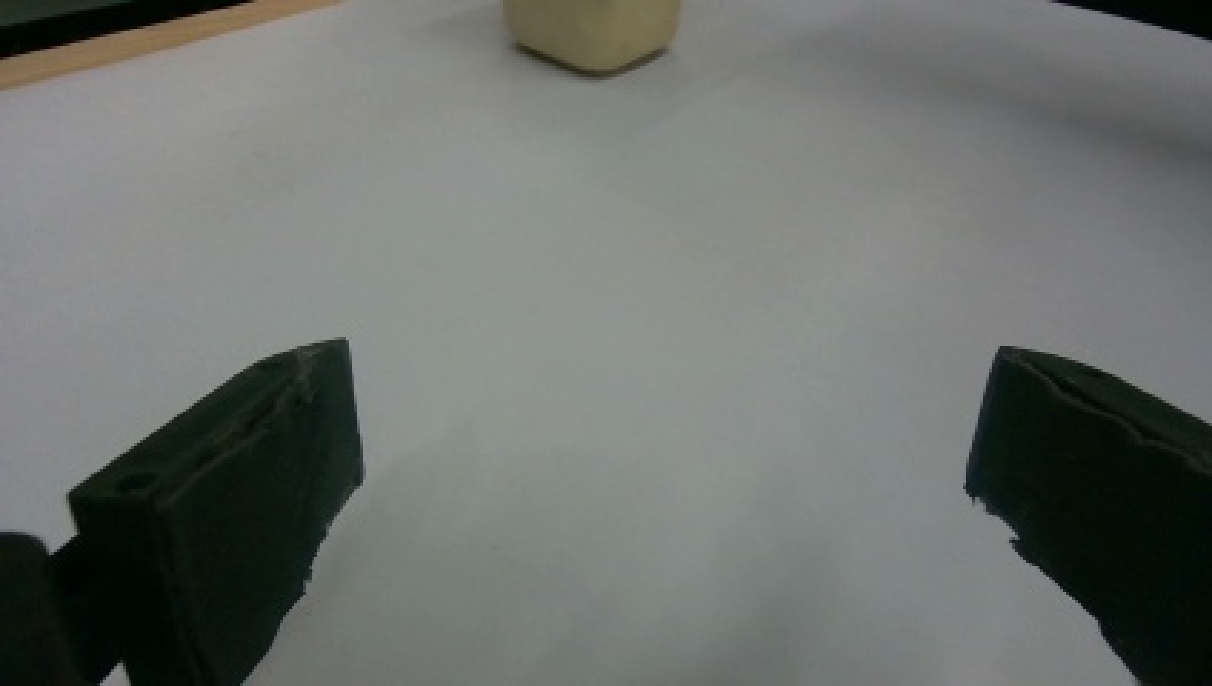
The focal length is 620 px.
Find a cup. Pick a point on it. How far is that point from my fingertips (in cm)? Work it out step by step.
Where the fingertips would meet: pixel (659, 384), depth ~ 11.4 cm
Cup: pixel (595, 32), depth ~ 31.8 cm
Forward = object depth - fingertip depth = 31.8 - 11.4 = 20.4 cm
Right of the fingertips ~ -1.5 cm
Down from the fingertips ~ -16.7 cm
Straight-line distance = sqrt(forward**2 + right**2 + down**2) = sqrt(20.4**2 + (-1.5)**2 + (-16.7)**2) = 26.4 cm
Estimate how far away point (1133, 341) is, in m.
0.218
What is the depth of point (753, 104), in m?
0.328
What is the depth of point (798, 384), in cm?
19.4
